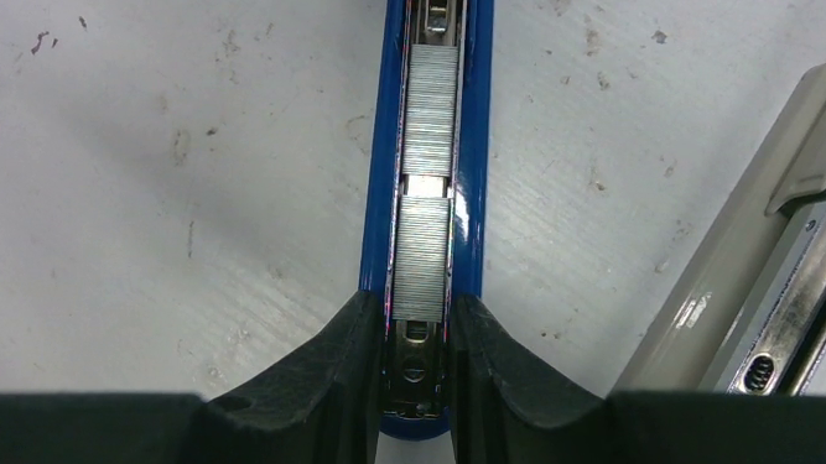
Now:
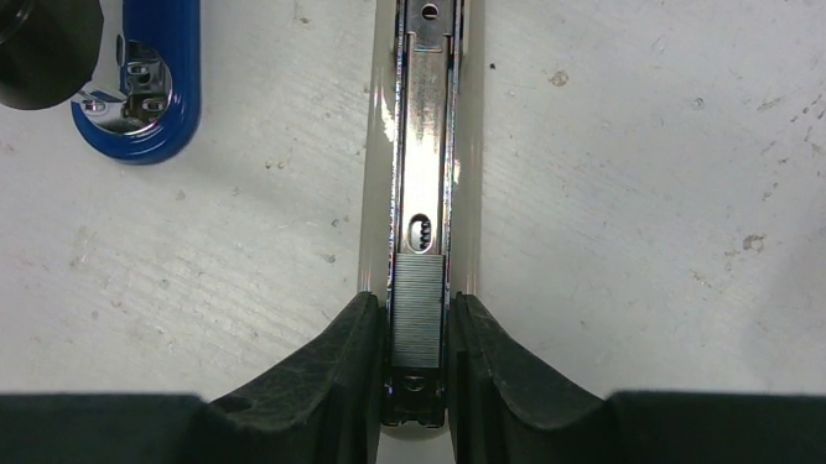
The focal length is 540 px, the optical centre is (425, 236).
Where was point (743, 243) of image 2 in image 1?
out of view
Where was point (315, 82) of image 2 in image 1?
[604, 253]
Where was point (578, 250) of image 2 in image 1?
out of view
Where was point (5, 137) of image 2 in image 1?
[275, 261]
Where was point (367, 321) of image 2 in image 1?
on the gripper
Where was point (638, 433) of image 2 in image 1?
on the gripper
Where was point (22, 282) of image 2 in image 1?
hidden
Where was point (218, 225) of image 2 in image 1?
hidden
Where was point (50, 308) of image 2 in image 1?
hidden
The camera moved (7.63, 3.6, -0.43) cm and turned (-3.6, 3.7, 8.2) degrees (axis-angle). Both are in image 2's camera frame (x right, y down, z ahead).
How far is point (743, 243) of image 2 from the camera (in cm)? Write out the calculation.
Same point in image 1: out of view, so can't triangulate
Estimated depth ≈ 16.4 cm
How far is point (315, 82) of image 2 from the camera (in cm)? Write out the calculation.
Same point in image 1: (604, 253)
Lens distortion: small
Without the rotation = (604, 253) rotated by (3.6, -3.7, -8.2) degrees = (565, 196)
Parallax in x = 565 - 315 = 250 px
Pixels from centre = 565 - 425 = 140 px
Depth = (focal length * move right - pixels from centre * move ahead) / parallax = (540 * 7.63 - 140 * (-0.43)) / 250 = (4120.2 - (-60.2)) / 250 = 4180.4 / 250 = 16.7 cm
